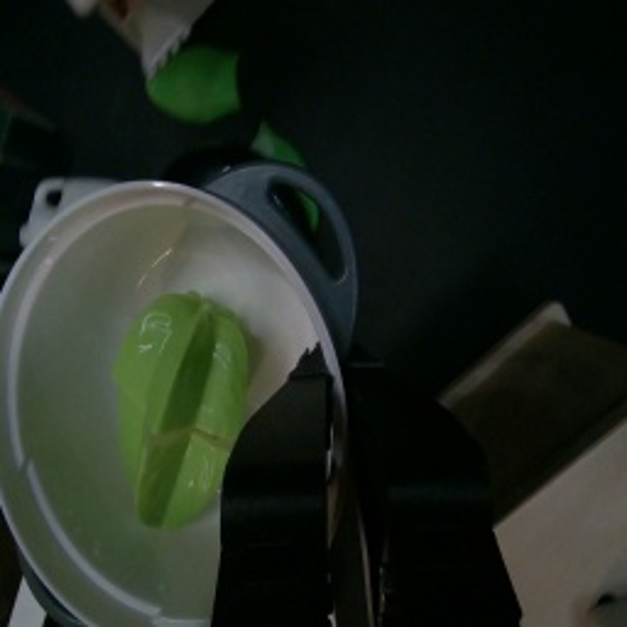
The point at 206,86 is how far from the camera? 227 mm
